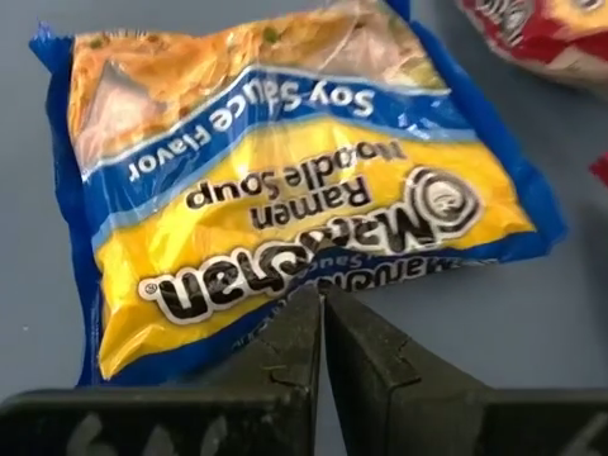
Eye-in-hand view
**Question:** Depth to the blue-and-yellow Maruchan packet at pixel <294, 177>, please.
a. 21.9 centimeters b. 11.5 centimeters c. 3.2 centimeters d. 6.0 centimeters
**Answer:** b

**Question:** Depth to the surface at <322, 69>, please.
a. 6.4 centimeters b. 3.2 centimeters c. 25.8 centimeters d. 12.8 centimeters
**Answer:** d

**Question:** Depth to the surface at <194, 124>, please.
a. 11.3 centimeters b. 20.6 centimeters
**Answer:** a

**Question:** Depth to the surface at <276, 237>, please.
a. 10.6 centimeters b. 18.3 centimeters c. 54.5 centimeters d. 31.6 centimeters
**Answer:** a

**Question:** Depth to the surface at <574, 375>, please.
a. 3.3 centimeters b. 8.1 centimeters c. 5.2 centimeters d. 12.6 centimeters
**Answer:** d

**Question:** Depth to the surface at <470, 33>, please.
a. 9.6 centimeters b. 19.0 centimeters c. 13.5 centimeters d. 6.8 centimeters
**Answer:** b

